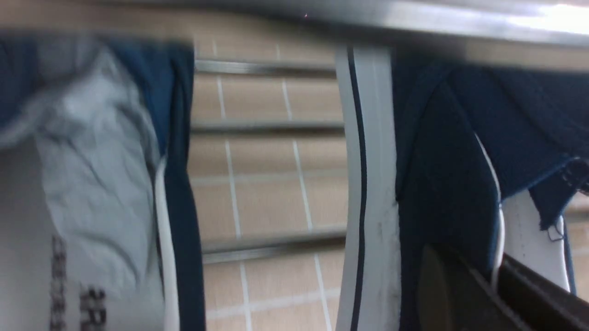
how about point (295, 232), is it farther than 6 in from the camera Yes
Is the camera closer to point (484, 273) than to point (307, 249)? Yes
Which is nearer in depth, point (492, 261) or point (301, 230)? Point (492, 261)
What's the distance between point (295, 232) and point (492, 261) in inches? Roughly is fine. 7 in
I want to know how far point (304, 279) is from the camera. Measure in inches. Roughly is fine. 10 in
